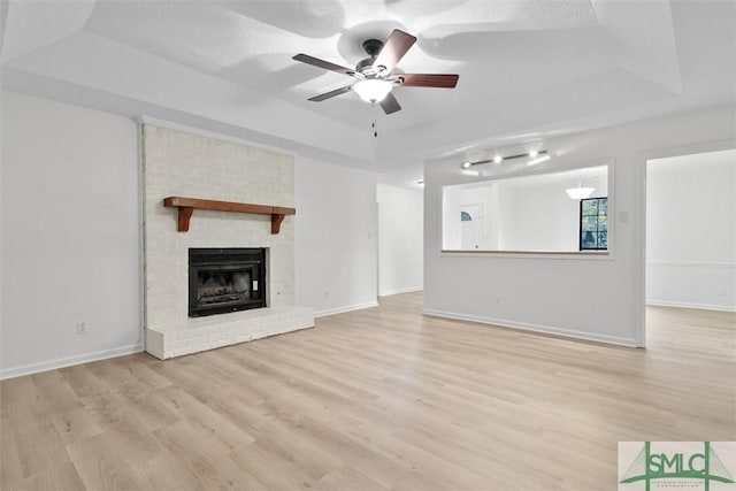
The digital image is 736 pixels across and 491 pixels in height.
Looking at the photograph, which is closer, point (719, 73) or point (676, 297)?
point (719, 73)

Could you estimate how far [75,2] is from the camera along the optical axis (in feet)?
8.32

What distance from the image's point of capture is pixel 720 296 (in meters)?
6.00

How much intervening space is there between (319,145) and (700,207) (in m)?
6.79

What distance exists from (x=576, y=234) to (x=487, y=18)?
6.45m

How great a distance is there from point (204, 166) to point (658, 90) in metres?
4.90

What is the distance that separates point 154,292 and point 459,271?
411cm

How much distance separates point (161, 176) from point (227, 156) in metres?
0.86

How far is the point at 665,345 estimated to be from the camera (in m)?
3.96

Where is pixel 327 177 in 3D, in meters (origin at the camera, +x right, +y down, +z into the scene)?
(-0.68, -1.13, 5.90)

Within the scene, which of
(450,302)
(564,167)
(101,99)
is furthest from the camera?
(450,302)

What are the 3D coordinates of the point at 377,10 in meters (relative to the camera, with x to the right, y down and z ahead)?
(0.07, -1.75, 2.63)

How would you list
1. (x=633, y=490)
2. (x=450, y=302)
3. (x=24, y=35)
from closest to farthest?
(x=633, y=490)
(x=24, y=35)
(x=450, y=302)

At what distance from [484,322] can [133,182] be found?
4817 mm

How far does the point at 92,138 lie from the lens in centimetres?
357

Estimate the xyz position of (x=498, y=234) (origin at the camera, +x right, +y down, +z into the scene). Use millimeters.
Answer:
(2981, -263, 8055)

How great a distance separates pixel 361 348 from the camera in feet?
12.7

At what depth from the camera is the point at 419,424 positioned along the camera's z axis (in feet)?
7.32

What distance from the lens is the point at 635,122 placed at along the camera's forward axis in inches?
157

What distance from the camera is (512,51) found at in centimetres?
319

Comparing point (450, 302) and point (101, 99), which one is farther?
point (450, 302)

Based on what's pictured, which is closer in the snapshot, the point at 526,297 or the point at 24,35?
the point at 24,35

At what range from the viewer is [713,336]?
4.32m
